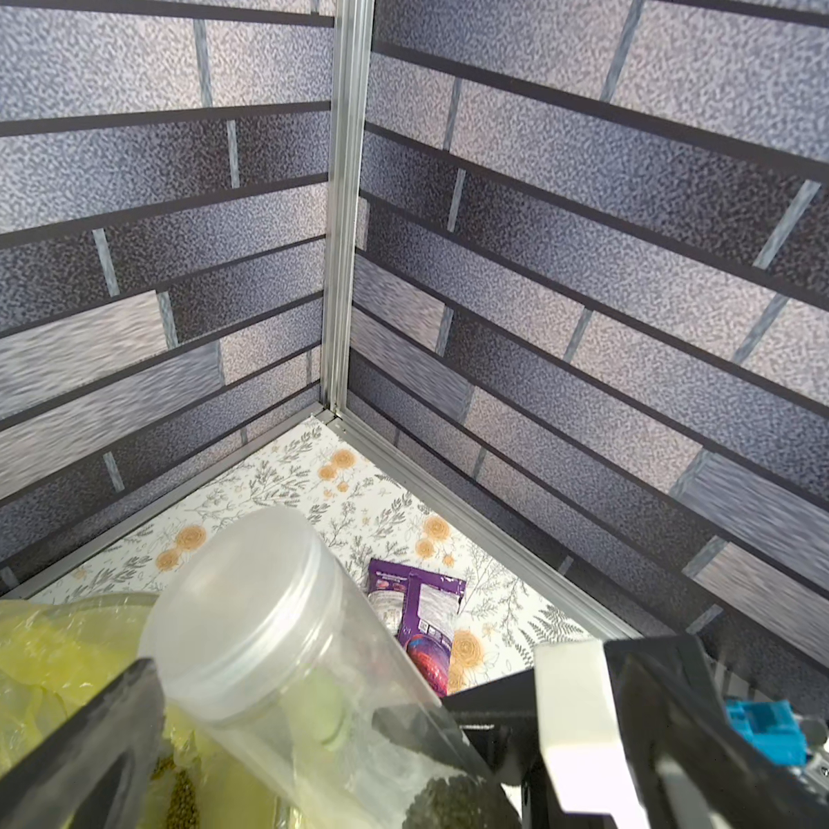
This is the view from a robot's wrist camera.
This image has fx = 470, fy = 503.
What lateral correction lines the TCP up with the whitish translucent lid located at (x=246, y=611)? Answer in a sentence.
The left/right gap between the gripper fingers and the whitish translucent lid located at (x=246, y=611) measures 3.4 centimeters to the left.
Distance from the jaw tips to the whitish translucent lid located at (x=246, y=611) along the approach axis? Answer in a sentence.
The approach depth from the fingertips to the whitish translucent lid located at (x=246, y=611) is about 2.0 centimeters.
